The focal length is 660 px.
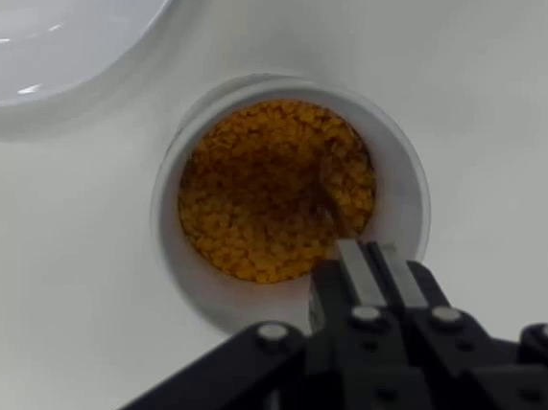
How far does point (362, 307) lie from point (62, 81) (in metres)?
0.193

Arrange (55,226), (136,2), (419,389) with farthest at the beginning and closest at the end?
1. (55,226)
2. (136,2)
3. (419,389)

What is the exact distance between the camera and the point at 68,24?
0.895ft

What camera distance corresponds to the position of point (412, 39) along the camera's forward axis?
297 mm

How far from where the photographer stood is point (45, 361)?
12.27 inches

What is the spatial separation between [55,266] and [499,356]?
9.20 inches

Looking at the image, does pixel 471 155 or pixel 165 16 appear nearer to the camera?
pixel 165 16

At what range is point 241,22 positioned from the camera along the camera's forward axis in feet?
0.942

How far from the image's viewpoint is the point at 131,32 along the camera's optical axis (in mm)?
272

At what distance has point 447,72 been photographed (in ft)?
0.992

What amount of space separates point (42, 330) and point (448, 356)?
242 millimetres

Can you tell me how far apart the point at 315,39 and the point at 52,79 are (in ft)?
0.378

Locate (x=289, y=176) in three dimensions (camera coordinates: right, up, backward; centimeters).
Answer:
(0.5, 0.9, -22.0)

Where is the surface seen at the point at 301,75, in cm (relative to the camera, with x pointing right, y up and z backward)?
(1.2, 5.8, -29.5)

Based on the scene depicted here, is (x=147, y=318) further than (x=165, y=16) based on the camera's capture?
Yes

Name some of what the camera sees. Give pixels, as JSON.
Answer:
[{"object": "grainy orange filling", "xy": [249, 225]}]

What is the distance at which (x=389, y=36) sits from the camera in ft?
0.971

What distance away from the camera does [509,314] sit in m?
0.333
